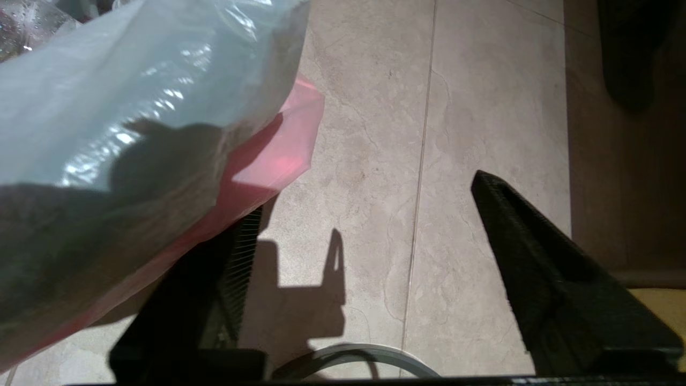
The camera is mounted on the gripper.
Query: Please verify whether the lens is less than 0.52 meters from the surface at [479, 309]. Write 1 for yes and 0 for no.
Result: 1
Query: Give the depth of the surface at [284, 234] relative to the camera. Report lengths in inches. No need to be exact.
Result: 13 inches
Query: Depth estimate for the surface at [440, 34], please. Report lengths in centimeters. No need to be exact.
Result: 45 centimeters
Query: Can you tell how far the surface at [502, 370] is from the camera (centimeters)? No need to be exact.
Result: 36 centimeters
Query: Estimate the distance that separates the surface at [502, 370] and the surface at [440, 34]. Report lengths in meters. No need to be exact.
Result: 0.41 meters
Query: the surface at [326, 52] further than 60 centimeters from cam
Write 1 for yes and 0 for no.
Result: 0
